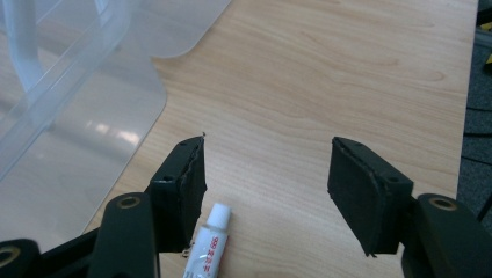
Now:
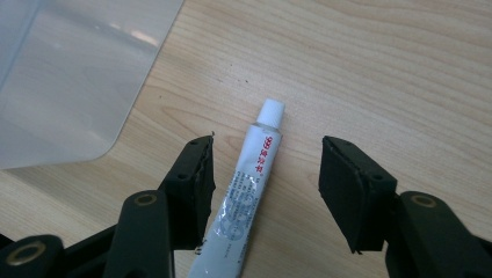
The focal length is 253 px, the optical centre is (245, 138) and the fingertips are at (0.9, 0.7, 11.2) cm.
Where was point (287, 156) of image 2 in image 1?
[234, 255]
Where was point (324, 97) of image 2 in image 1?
[266, 200]
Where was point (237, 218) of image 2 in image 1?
out of view
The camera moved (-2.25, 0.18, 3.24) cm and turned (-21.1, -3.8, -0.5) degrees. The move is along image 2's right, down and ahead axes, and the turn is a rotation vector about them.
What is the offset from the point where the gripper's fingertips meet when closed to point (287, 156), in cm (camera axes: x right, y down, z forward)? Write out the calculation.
Match in image 1: (234, 255)
Lens distortion: small
Corrected for the turn = (234, 255) rotated by (21.1, 3.8, 0.5) degrees = (251, 154)
Parallax in x = 251 - 287 = -36 px
Pixels from centre = 251 - 245 = 6 px
Depth = (focal length * move right - pixels from centre * move ahead) / parallax = (253 * (-2.25) - 6 * 3.24) / (-36) = (-569.25 - 19.44) / (-36) = -588.69 / (-36) = 16.4 cm
Right of the camera = (x - centre x) * depth / focal length = (287 - 245) * 16.4 / 253 = 2.7 cm
Down from the camera = (y - centre y) * depth / focal length = (156 - 138) * 16.4 / 253 = 1.2 cm
Offset = (right, down, depth) - fingertips = (2.7, 1.2, 16.4) - (0.9, 0.7, 11.2) = (1.8, 0.5, 5.2) cm
Is that point where the fingertips would close? no
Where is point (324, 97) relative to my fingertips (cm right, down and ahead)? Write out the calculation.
Match in image 1: (266, 200)
Lens distortion: small
Corrected for the turn = (266, 200) rotated by (21.1, 3.8, 0.5) degrees = (282, 106)
Parallax in x = 282 - 324 = -42 px
Pixels from centre = 282 - 245 = 37 px
Depth = (focal length * move right - pixels from centre * move ahead) / parallax = (253 * (-2.25) - 37 * 3.24) / (-42) = (-569.25 - 119.88) / (-42) = -689.13 / (-42) = 16.4 cm
Right of the camera = (x - centre x) * depth / focal length = (324 - 245) * 16.4 / 253 = 5.1 cm
Down from the camera = (y - centre y) * depth / focal length = (97 - 138) * 16.4 / 253 = -2.7 cm
Offset = (right, down, depth) - fingertips = (5.1, -2.7, 16.4) - (0.9, 0.7, 11.2) = (4.2, -3.4, 5.2) cm
Is that point where the fingertips would close? no
